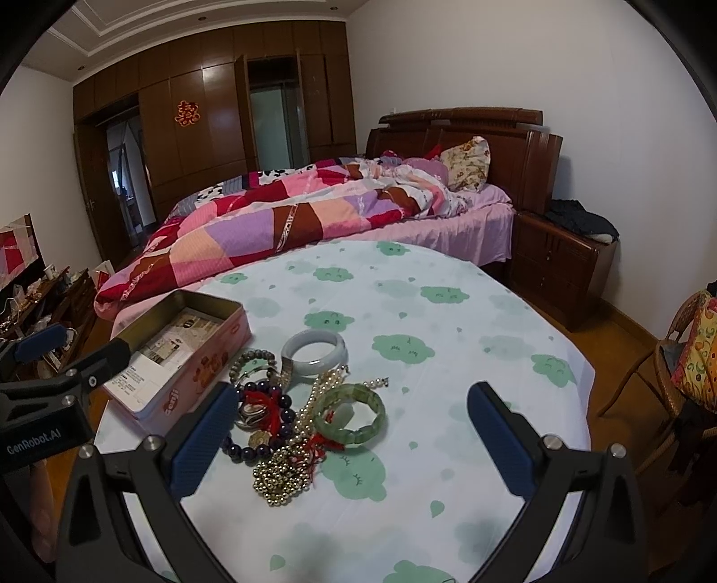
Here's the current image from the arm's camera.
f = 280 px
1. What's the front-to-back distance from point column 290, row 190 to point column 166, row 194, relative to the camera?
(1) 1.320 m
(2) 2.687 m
1
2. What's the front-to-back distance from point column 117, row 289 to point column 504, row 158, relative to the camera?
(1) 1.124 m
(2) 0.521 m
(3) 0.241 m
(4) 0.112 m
2
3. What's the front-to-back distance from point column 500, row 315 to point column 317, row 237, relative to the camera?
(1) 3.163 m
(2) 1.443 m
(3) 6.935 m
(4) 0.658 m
4
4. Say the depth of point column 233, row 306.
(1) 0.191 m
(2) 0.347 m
2
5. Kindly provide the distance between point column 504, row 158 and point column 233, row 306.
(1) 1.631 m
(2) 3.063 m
1
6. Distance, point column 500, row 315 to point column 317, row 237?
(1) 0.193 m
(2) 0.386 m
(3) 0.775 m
3
